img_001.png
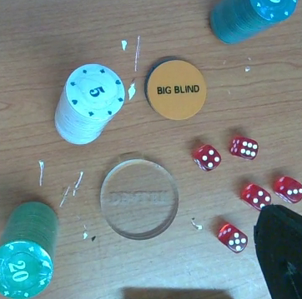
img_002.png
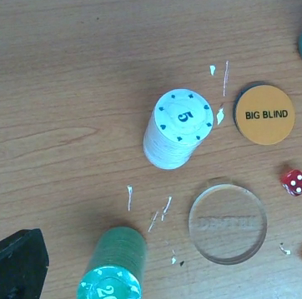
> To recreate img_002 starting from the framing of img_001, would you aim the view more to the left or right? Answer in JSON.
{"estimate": "left"}
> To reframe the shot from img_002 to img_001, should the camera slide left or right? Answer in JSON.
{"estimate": "right"}
